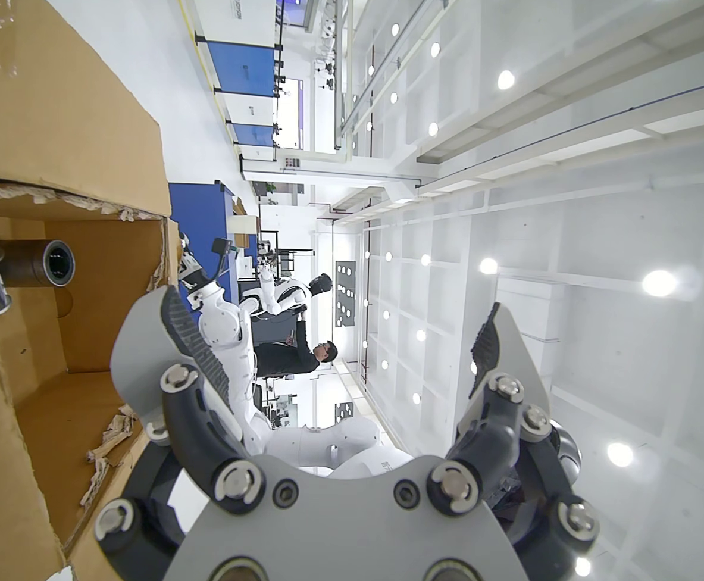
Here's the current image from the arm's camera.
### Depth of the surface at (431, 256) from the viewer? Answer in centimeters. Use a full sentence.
The surface at (431, 256) has a depth from the camera of 868.5 cm.

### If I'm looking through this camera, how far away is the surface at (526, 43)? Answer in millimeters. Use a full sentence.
In camera coordinates, the surface at (526, 43) has a depth of 4820 mm.

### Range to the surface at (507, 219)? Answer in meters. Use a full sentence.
From where the picture was taken, the surface at (507, 219) is about 6.747 m away.

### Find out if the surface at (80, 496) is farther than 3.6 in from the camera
Yes.

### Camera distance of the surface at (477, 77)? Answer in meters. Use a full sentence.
From where the picture was taken, the surface at (477, 77) is about 5.744 m away.

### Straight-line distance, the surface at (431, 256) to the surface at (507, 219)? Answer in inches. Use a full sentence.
A string stretched from the surface at (431, 256) to the surface at (507, 219) would measure 94.7 in.

